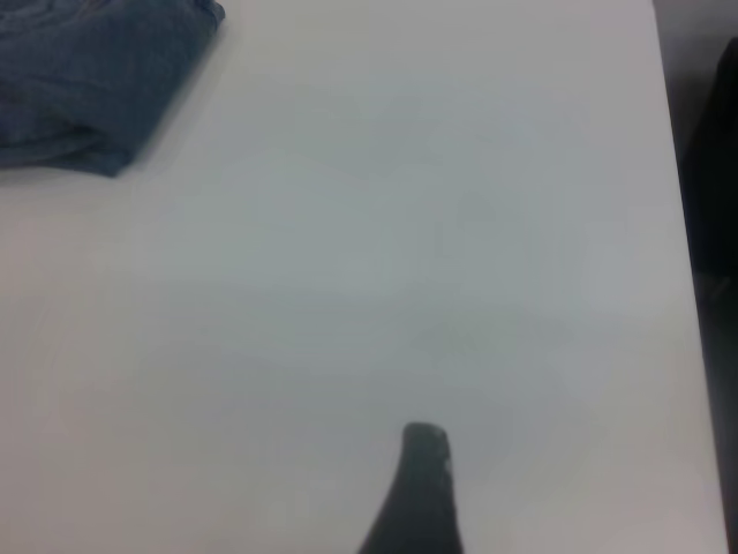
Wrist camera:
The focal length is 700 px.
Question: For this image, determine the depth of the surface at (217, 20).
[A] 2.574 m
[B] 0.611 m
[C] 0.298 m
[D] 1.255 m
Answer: B

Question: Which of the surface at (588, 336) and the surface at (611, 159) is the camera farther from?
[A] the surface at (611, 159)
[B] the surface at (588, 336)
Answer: A

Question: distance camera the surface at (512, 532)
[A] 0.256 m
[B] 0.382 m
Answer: B

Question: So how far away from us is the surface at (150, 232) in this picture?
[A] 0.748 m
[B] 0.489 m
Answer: B

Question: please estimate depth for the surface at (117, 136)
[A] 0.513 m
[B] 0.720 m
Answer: A

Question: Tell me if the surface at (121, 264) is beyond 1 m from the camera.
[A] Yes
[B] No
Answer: B

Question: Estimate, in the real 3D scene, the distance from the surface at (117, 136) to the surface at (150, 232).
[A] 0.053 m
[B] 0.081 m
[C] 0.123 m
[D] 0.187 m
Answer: B

